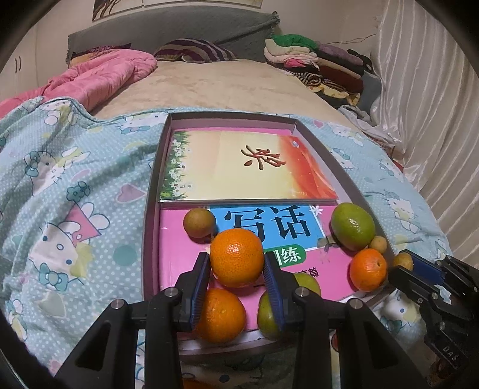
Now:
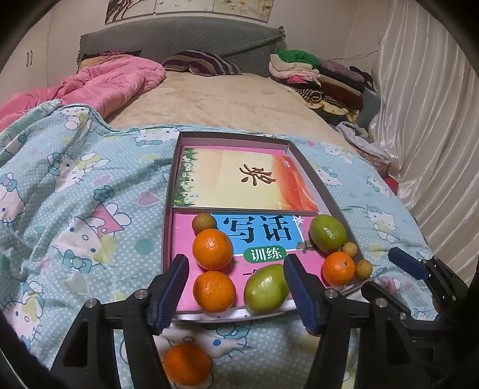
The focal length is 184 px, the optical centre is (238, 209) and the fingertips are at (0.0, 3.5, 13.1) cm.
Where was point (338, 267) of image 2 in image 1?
[369, 269]
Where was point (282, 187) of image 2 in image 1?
[293, 170]
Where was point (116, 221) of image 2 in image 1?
[93, 224]
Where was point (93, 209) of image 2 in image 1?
[67, 212]
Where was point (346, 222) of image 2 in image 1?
[372, 211]
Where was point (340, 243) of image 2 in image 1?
[369, 237]
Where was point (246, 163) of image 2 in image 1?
[249, 144]
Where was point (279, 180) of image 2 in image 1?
[289, 162]
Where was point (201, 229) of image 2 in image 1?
[195, 228]
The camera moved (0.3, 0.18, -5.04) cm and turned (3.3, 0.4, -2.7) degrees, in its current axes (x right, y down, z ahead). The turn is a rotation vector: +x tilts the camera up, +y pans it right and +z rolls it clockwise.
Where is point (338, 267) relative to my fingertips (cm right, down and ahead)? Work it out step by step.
Same point in image 1: (369, 269)
Lens distortion: too large to triangulate
Depth by eye ~ 17.2 cm
Right of the camera ~ 10.9 cm
Down from the camera ~ 6.4 cm
From the fingertips = (right, down, depth) - fingertips = (10.9, 6.4, 17.2) - (0.0, 3.5, 13.1) = (10.9, 2.9, 4.1) cm
Is that point where the fingertips would close? no
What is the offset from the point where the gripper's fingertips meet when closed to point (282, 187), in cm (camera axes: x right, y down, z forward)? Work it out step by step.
Same point in image 1: (293, 170)
Lens distortion: too large to triangulate
Depth by eye ~ 27.6 cm
Right of the camera ~ 6.8 cm
Down from the camera ~ -3.4 cm
From the fingertips = (right, down, depth) - fingertips = (6.8, -3.4, 27.6) - (0.0, 3.5, 13.1) = (6.8, -6.9, 14.5) cm
Is that point where the fingertips would close? no
